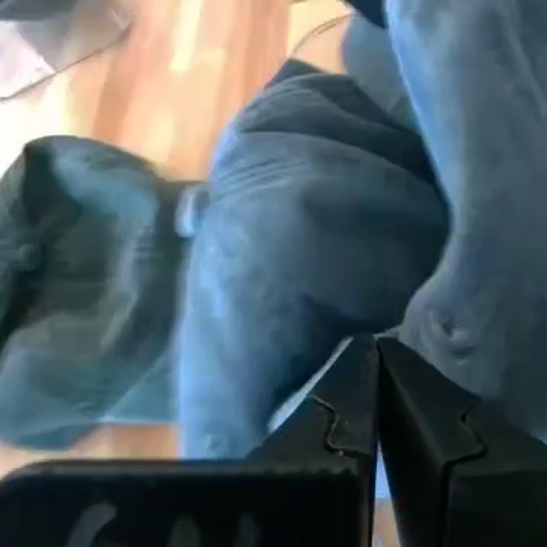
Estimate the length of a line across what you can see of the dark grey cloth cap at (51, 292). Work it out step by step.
True size ≈ 19.1 cm
Edges: (41, 446), (63, 137)
Apparent size = √((63 - 41)² + (446 - 137)²) = 310 px
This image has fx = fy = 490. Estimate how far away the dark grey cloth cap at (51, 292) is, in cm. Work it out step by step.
Distance from the camera = focal length × true size / apparent size = 490 × 19.1 / 310 = 30.2 cm
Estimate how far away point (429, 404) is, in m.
0.074
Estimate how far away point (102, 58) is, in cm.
44.3
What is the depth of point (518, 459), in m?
0.058
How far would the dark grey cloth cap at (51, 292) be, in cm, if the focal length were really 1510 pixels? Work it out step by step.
Distance from the camera = focal length × true size / apparent size = 1510 × 19.1 / 310 = 93.0 cm
